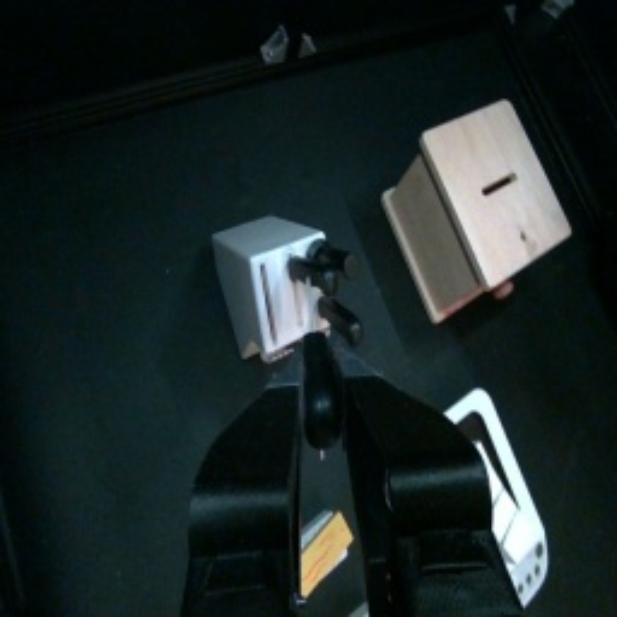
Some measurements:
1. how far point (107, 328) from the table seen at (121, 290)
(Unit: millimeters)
Point (107, 328) and the table seen at (121, 290) are 34 millimetres apart.
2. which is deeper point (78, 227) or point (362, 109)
Comparing point (362, 109) and point (78, 227), the more distant object is point (362, 109).
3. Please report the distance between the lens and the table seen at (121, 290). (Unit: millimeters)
The camera sees the table seen at (121, 290) at a depth of 406 millimetres.
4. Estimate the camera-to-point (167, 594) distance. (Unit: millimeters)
From the lens, point (167, 594) is about 352 millimetres away.
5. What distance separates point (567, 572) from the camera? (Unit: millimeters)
Looking through the camera, point (567, 572) is about 463 millimetres away.
